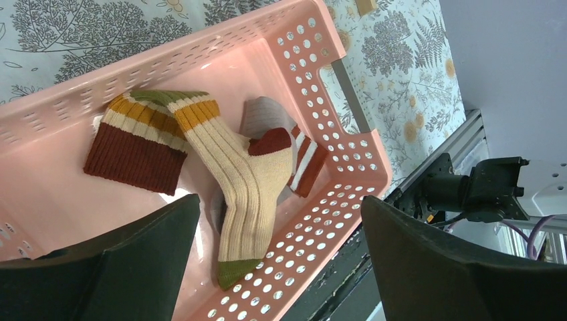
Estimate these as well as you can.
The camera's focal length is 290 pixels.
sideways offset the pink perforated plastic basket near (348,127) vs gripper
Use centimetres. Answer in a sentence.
The left-right offset of the pink perforated plastic basket near (348,127) with respect to the end effector is 7.4 centimetres right.
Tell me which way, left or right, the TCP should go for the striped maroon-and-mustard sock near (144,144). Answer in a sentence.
The striped maroon-and-mustard sock near (144,144) lies to the gripper's left.
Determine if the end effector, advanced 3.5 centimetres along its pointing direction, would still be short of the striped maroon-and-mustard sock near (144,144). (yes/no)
yes
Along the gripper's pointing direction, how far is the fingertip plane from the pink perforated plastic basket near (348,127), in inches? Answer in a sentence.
The along-axis distance from the fingertips to the pink perforated plastic basket near (348,127) works out to 6.3 inches.
